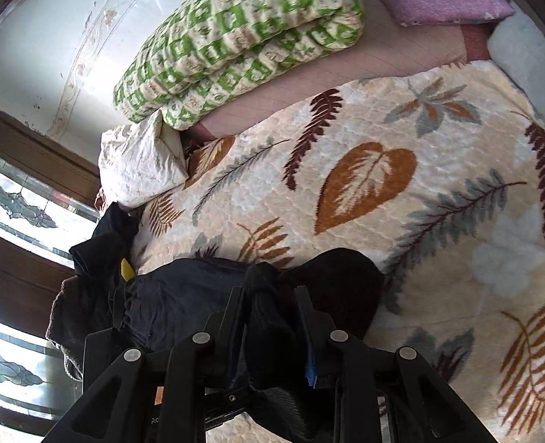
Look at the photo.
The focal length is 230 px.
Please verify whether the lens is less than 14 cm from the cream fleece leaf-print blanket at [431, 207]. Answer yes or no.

no

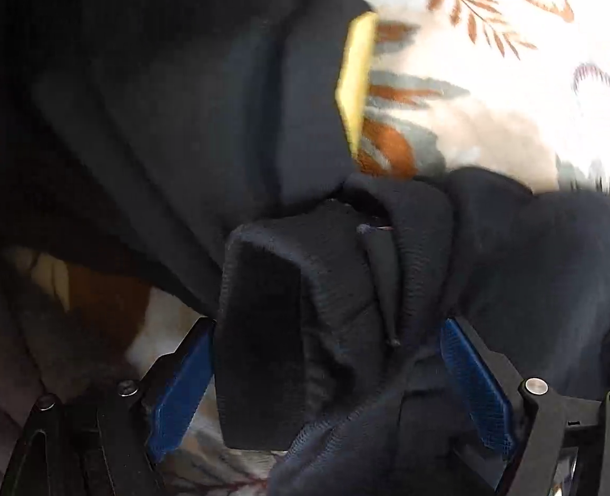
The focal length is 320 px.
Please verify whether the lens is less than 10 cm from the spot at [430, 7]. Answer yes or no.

no

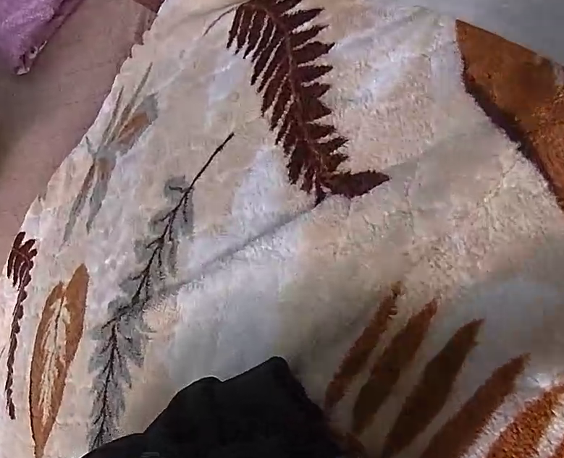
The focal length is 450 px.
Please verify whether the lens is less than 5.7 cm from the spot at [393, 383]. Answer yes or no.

no

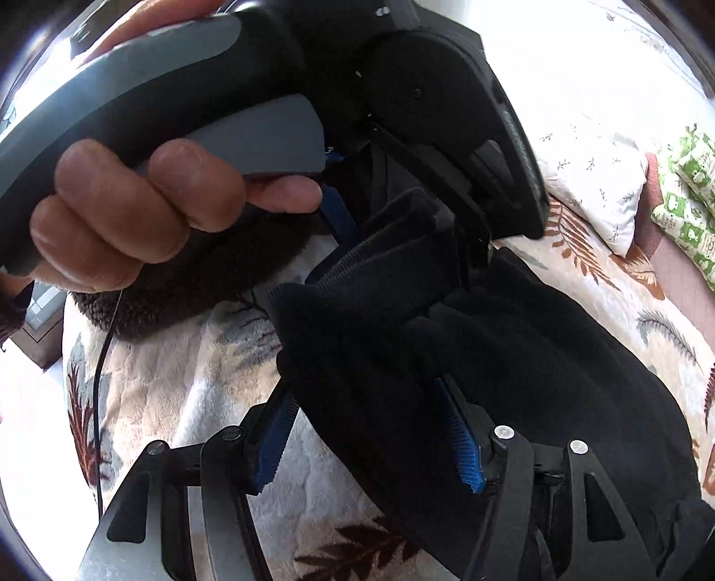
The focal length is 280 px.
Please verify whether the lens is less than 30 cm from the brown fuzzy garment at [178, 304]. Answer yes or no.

yes

